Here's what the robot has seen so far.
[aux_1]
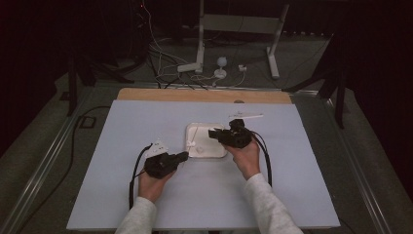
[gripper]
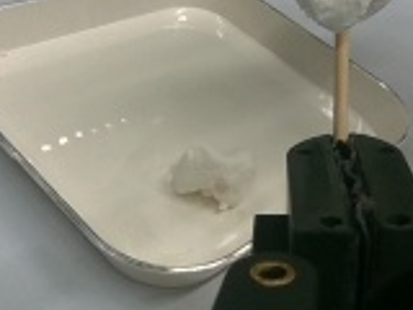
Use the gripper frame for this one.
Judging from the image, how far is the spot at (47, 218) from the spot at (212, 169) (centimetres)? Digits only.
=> 5.6
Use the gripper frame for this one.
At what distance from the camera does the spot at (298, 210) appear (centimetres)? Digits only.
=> 8.3
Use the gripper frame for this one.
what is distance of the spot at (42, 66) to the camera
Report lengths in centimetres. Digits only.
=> 24.8
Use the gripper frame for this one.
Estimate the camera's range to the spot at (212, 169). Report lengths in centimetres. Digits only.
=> 19.1
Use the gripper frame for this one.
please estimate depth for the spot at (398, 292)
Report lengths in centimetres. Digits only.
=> 7.5
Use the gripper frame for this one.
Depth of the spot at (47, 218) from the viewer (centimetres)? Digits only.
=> 19.3
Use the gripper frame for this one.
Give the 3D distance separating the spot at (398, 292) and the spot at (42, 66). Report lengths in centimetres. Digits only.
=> 20.5
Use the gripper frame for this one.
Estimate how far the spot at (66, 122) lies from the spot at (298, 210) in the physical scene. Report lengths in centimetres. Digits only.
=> 15.9
